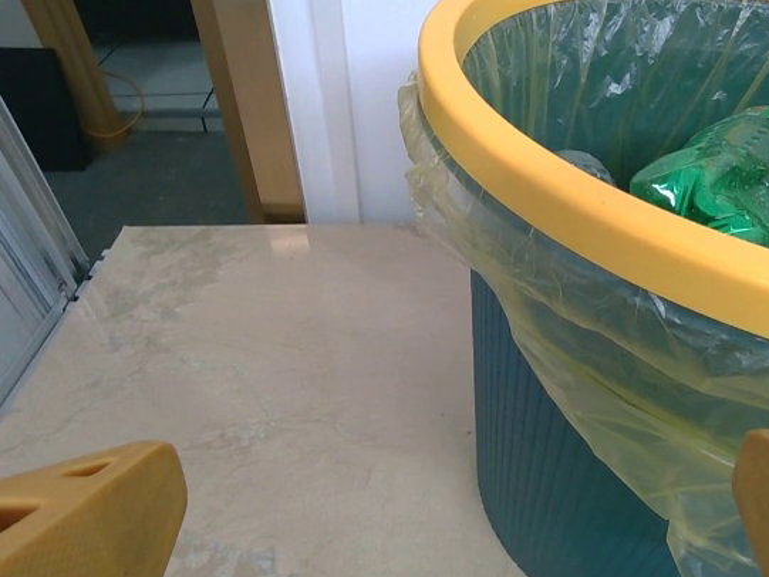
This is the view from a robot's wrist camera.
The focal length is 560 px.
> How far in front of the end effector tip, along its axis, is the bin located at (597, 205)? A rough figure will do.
2 inches along the approach axis.
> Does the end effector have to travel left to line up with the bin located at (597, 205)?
No.
